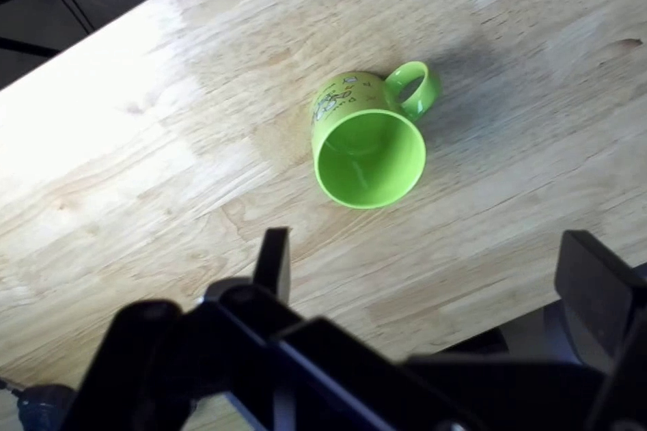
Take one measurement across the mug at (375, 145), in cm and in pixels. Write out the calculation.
Real size: about 11.6 cm
Opposite edges: (375, 74), (375, 208)
Size in the image = 208 - 74 = 134 px
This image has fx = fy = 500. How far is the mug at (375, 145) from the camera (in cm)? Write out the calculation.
Distance from the camera = focal length * real size / size in the image = 500 * 11.6 / 134 = 43.3 cm
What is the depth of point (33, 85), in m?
0.42
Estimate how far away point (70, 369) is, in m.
0.59
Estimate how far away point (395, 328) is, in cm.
61.0
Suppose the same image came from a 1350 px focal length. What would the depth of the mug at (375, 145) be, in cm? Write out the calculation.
Distance from the camera = focal length * real size / size in the image = 1350 * 11.6 / 134 = 116.9 cm
